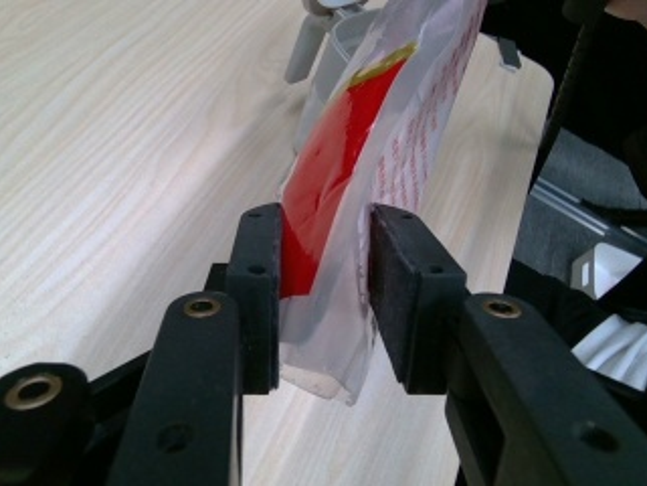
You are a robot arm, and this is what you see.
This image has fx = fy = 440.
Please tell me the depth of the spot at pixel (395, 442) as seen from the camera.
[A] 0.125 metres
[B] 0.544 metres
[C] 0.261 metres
C
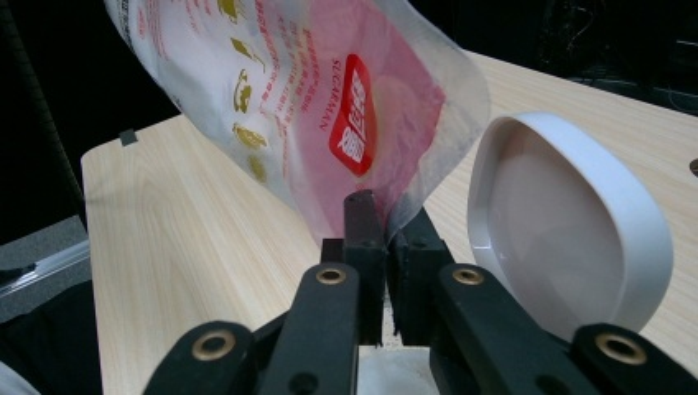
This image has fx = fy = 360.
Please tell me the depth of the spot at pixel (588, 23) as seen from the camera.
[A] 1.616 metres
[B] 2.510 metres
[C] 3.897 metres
A
